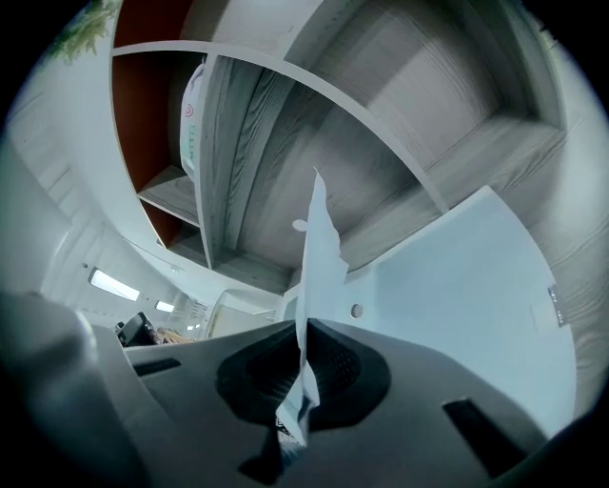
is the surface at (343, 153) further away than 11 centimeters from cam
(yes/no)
Yes
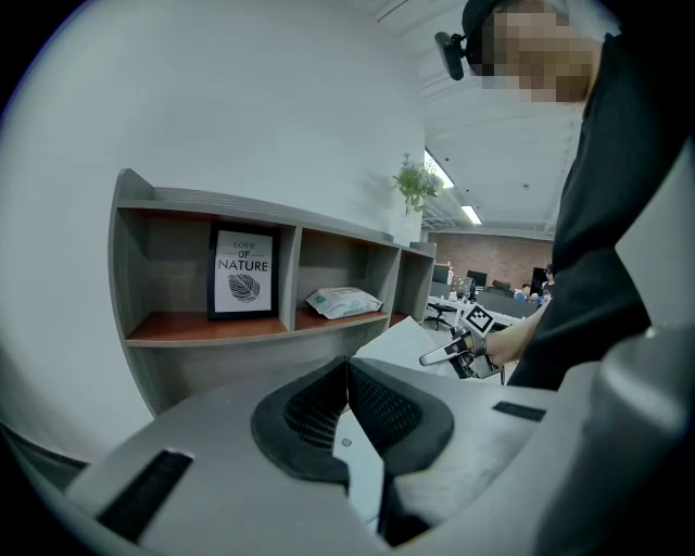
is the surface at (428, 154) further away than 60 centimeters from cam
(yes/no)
Yes
